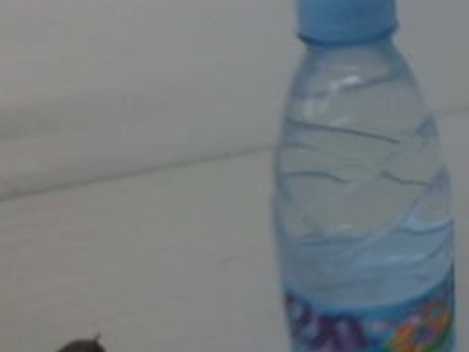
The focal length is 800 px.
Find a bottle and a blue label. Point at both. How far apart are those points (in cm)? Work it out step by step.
Bottle: pixel (361, 188), depth ~ 26.0 cm
Blue label: pixel (374, 347), depth ~ 28.4 cm
Difference in the image plane ~ 5.7 cm
Depth difference = 28.4 - 26.0 = 2.4 cm
Distance = sqrt(difference in the image plane**2 + depth difference**2) = sqrt(5.7**2 + 2.4**2) = 6.2 cm
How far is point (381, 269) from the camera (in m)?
0.27
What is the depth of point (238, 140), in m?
0.51
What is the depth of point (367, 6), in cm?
24.2
